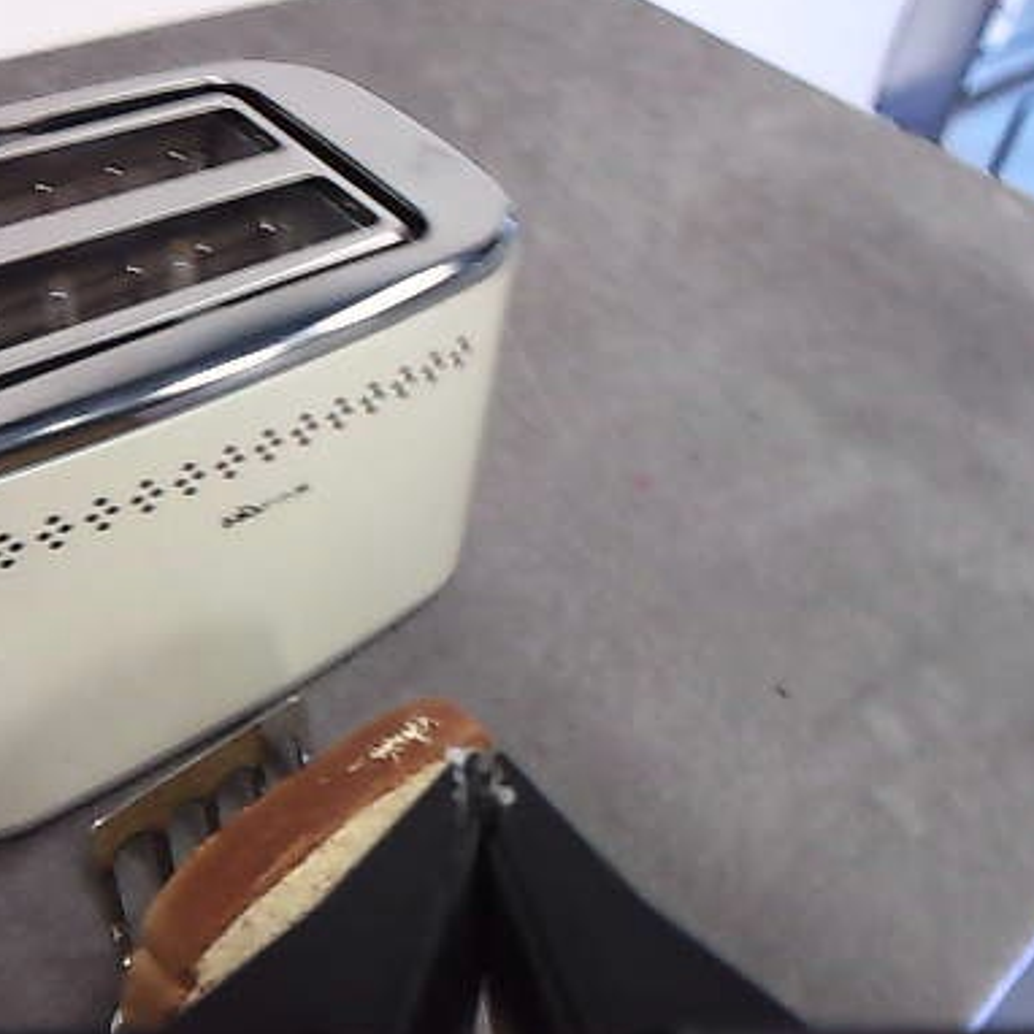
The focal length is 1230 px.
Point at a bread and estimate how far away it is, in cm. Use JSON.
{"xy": [272, 864], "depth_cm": 27.1}
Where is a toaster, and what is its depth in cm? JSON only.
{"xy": [77, 399], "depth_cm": 31.0}
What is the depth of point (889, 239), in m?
0.797
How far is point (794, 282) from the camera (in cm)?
74.5
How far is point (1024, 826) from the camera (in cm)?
48.2
